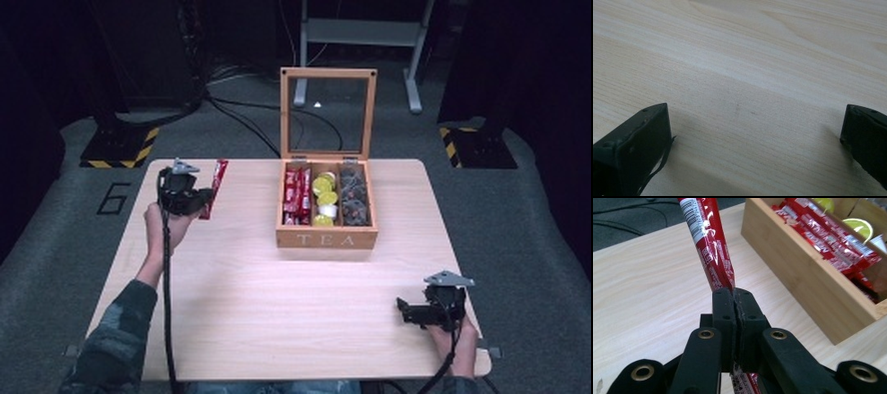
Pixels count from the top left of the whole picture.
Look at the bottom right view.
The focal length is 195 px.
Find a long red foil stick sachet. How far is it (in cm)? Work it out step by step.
Pixel: (709, 241)
Edge pixels: (693, 241), (722, 231)
Size in the image = √((722 - 693)² + (241 - 231)²) = 31 px
Physical size ≈ 1.9 cm
Distance = focal length · physical size / size in the image = 195 · 1.9 / 31 = 12.0 cm
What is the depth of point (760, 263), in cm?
31.3
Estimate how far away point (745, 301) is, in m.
0.09
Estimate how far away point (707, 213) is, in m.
0.12
